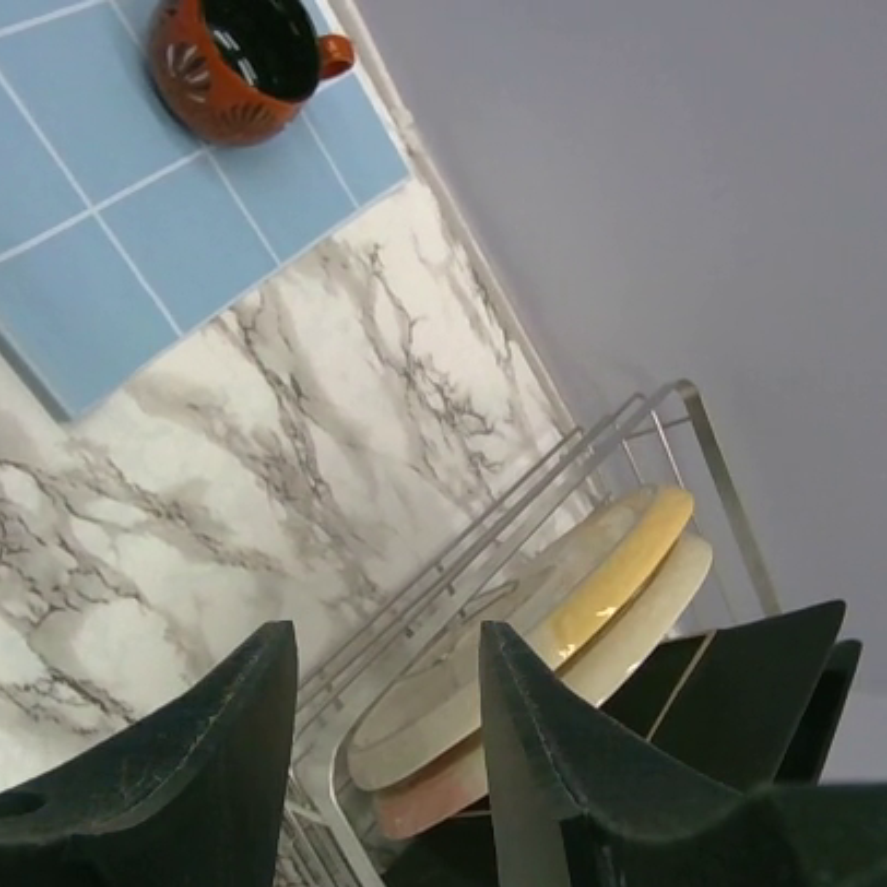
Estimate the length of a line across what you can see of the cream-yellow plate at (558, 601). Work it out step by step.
Real span ≈ 19.0 cm
Edges: (357, 783), (682, 491)
Span in pixels = √((682 - 357)² + (783 - 491)²) = 437 px
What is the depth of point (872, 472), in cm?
57.3
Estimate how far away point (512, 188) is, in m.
0.583
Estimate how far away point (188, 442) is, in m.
0.429
